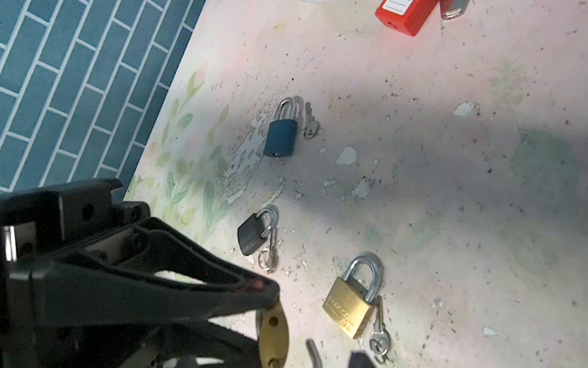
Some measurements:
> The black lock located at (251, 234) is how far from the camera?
0.382 metres
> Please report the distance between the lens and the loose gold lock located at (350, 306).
0.283 metres
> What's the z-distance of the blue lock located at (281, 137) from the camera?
0.390 metres
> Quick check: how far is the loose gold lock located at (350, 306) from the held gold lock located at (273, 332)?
0.162 metres
